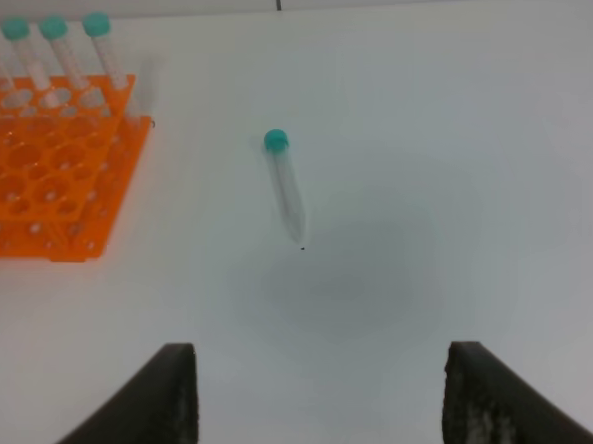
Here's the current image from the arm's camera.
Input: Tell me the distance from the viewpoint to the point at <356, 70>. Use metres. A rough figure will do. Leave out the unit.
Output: 0.59
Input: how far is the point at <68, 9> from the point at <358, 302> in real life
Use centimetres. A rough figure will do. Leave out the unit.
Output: 52
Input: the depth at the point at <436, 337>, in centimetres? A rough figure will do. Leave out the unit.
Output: 39
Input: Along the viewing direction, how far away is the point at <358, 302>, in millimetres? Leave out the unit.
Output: 410
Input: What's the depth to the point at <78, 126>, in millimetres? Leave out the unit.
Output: 495
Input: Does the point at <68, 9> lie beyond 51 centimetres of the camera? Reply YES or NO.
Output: YES
